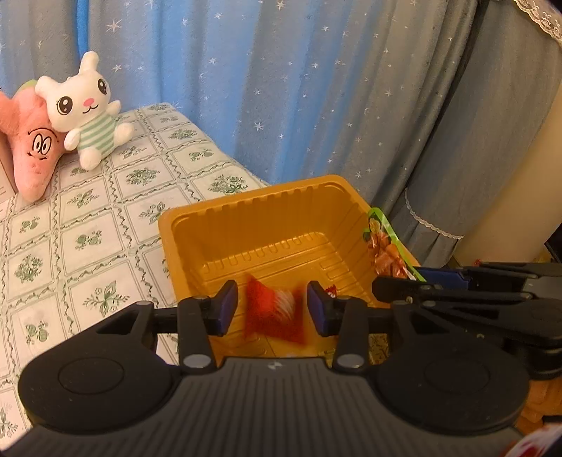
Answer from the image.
Between the point at <376, 194> and the orange tray near <197, 225>, the more distant from the lens is the point at <376, 194>.
When the point at <264, 346> and the point at <128, 256> are compared by camera distance, the farther is the point at <128, 256>.
Between the point at <116, 91> and the point at <283, 208>, the more distant from the lens is the point at <116, 91>.
In this image, the depth of the point at <224, 62> is roughly 58.9cm.
Measured from the camera, the point at <283, 108> is 72.0cm away.
